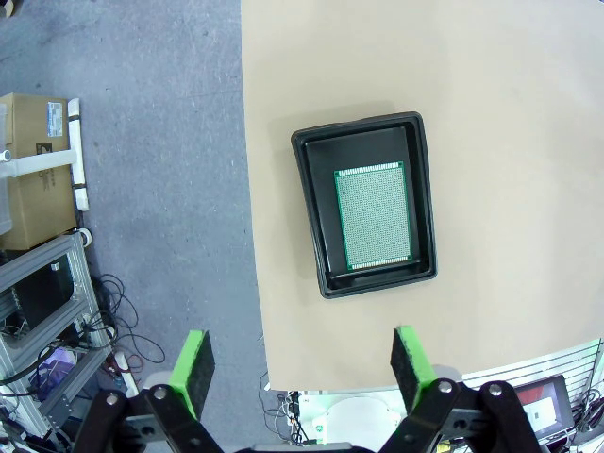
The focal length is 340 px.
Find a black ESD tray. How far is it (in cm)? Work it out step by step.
Location: (387, 139)
Endpoints: (309, 214), (430, 194)
Size in the image = √((430 − 309)² + (214 − 194)²) = 123 px
Real size ≈ 13.3 cm
Depth = focal length × real size / size in the image = 340 × 13.3 / 123 = 36.8 cm
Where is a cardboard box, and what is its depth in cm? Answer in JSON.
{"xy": [41, 198], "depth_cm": 106.1}
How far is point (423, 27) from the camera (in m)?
0.325
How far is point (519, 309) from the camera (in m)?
0.422
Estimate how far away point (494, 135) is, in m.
0.357
